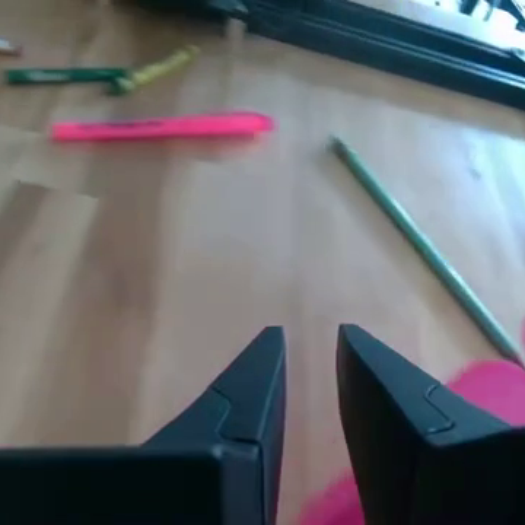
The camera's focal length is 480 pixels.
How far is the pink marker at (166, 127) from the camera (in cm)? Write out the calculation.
Actual span ≈ 13.4 cm
Edge pixels: (53, 135), (271, 121)
Span in the image = sqrt((271 - 53)^2 + (135 - 121)^2) = 218 px
Depth = focal length * actual span / span in the image = 480 * 13.4 / 218 = 29.5 cm
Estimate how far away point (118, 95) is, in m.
0.306
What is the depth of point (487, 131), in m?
0.397
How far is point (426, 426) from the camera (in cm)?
6.1
